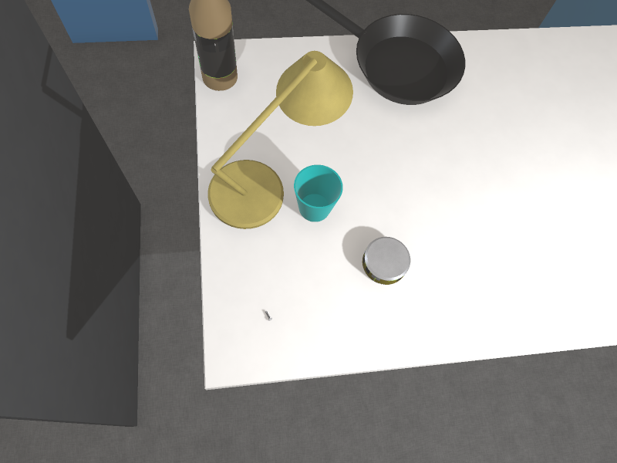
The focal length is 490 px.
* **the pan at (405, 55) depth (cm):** 112.5
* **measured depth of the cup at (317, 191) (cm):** 96.8
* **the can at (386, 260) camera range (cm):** 89.9
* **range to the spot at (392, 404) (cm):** 162.3
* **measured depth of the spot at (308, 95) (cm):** 84.5
